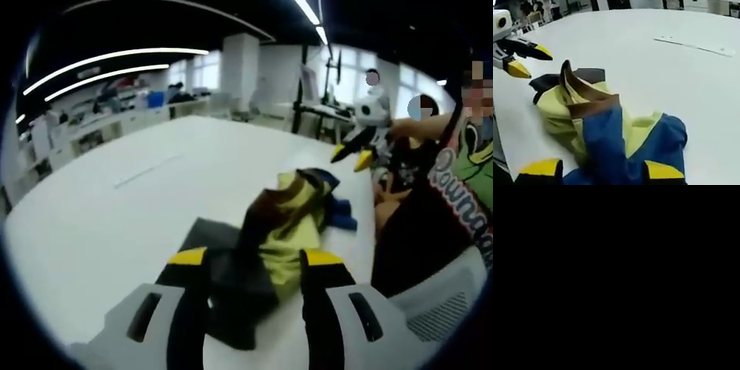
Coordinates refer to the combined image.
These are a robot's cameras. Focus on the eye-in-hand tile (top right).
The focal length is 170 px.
Of the strip near [694, 46] and the template near [588, 74], the one farther from the camera is the strip.
From where the picture was taken, point [503, 171] is about 22 cm away.
Looking through the camera, point [630, 3] is about 258 cm away.
Between point [626, 104] and point [601, 116], the one more in the foreground is point [601, 116].
As for point [521, 48] and point [606, 34], the farther away is point [606, 34].
The Euclidean distance from the strip near [694, 46] to the template near [588, 74] measures 35 cm.
Point [712, 158] sits 18 cm from the camera.
